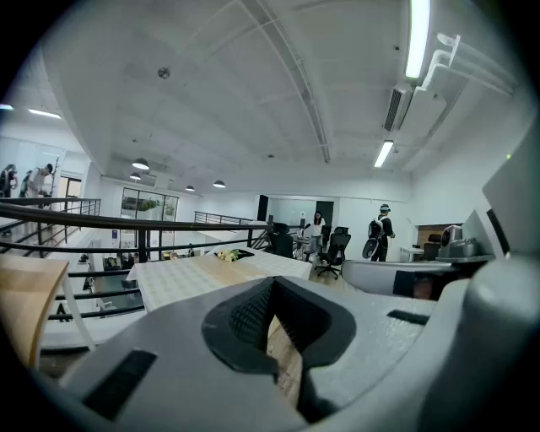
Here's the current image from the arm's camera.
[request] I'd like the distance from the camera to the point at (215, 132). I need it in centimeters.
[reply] ~334.0 centimeters
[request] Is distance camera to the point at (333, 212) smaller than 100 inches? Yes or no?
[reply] no
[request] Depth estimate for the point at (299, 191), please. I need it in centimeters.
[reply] ~464.9 centimeters
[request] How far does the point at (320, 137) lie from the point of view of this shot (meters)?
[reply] ~3.056 meters
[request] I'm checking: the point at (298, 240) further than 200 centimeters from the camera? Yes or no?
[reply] yes
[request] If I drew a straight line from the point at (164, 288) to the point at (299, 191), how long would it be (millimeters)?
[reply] ~4636 millimeters
